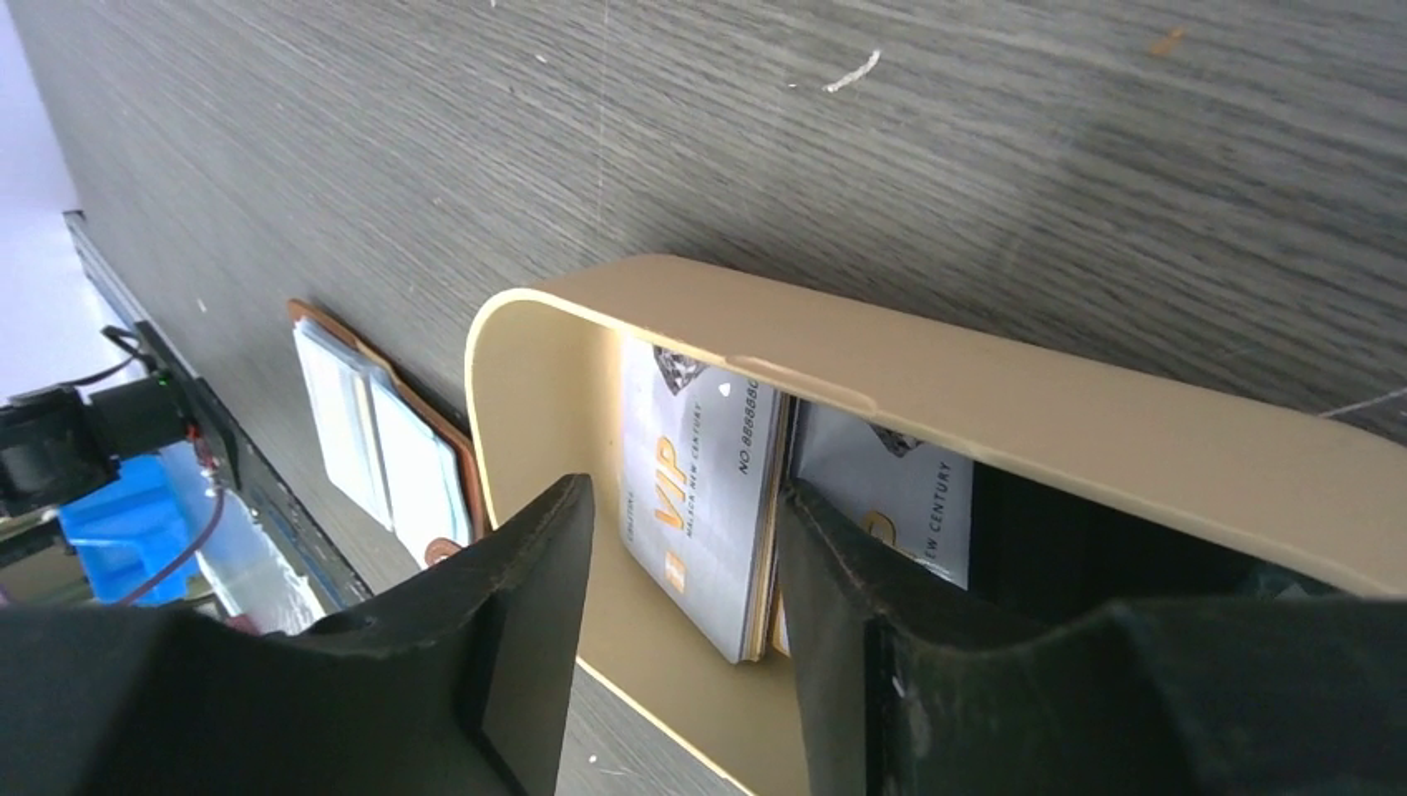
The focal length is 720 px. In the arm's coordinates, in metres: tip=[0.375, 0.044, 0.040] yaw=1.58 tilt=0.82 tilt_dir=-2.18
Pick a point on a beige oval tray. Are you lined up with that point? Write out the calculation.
Beige oval tray: at (996, 415)
Going straight down, the gripper lands at: (716, 472)
Offset right in the image ≈ 0.061 m
Offset up in the image ≈ 0.041 m
Image right, in the arm's axes = (cos(yaw), sin(yaw)) = (cos(1.58), sin(1.58)) = (-0.009, 1.000)
Image up, in the arm's axes = (-sin(yaw), cos(yaw)) = (-1.000, -0.009)
Move = offset right * image right + offset up * image up = 0.061 * (-0.009, 1.000) + 0.041 * (-1.000, -0.009) = (-0.042, 0.061) m
Target = tip + move = (0.375, 0.044) + (-0.042, 0.061) = (0.333, 0.105) m
Length of the move = sqrt((-0.042)^2 + 0.061^2) = 0.074 m
Lined up (within 0.02 m)? 0.074 >= 0.02, so no
